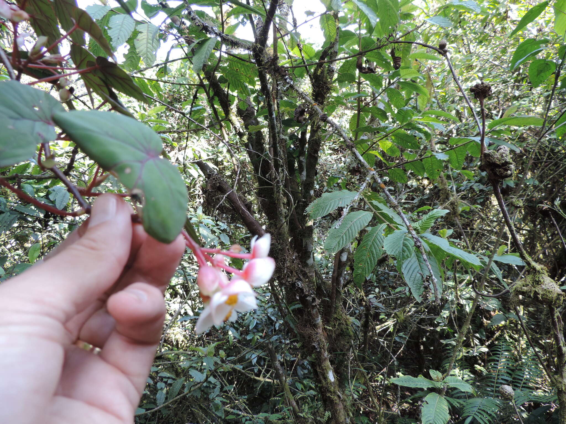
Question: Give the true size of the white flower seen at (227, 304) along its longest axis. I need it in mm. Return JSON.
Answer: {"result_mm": 37}

